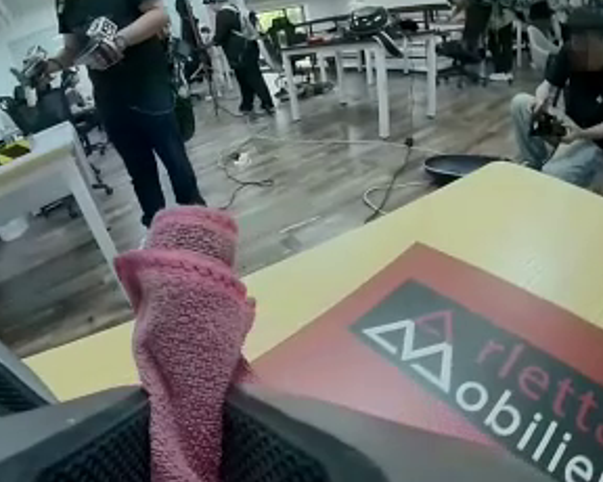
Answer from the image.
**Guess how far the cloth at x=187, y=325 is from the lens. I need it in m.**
0.086

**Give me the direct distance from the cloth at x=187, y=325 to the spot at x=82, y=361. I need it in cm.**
17.0

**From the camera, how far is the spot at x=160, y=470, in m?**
0.078

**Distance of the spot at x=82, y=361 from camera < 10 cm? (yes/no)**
No.

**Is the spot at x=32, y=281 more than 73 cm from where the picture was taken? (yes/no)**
Yes.

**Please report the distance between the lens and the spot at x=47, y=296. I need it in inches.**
53.4

